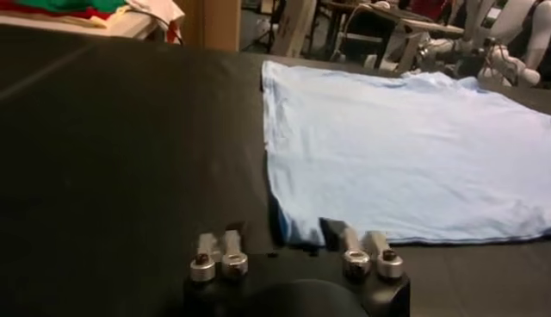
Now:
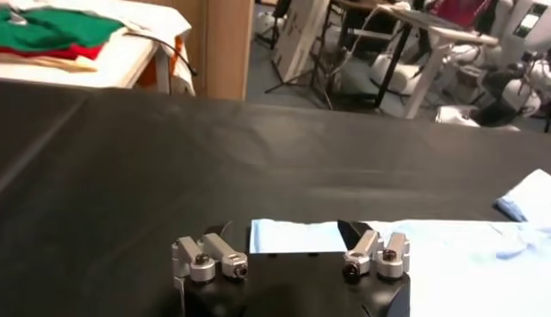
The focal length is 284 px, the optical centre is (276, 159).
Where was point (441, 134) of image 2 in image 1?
[367, 72]
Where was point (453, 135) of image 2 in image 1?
[378, 73]
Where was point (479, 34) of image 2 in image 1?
[445, 24]
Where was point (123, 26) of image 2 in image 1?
[127, 4]
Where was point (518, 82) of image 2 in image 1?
[489, 69]
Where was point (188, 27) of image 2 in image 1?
[182, 14]
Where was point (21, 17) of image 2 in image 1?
out of view
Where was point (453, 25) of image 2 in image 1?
[424, 18]
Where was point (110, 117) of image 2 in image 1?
[115, 49]
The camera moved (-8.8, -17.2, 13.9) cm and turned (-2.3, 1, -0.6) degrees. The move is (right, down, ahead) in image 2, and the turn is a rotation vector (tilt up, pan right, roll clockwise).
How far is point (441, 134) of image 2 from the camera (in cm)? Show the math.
In image 1: (367, 72)
Lens distortion: small
Without the rotation = (367, 72) rotated by (2.3, -1, 0.6) degrees = (364, 61)
Parallax in x = 364 - 441 = -77 px
Pixels from centre = 364 - 276 = 88 px
Depth = (focal length * move right - pixels from centre * move ahead) / parallax = (284 * (-8.8) - 88 * 13.9) / (-77) = (-2499.2 - 1223.2) / (-77) = -3722.4 / (-77) = 48.3 cm
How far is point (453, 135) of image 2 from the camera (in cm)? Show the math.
In image 1: (378, 73)
Lens distortion: small
Without the rotation = (378, 73) rotated by (2.3, -1, 0.6) degrees = (375, 62)
Parallax in x = 375 - 453 = -78 px
Pixels from centre = 375 - 276 = 99 px
Depth = (focal length * move right - pixels from centre * move ahead) / parallax = (284 * (-8.8) - 99 * 13.9) / (-78) = (-2499.2 - 1376.1) / (-78) = -3875.3 / (-78) = 49.7 cm
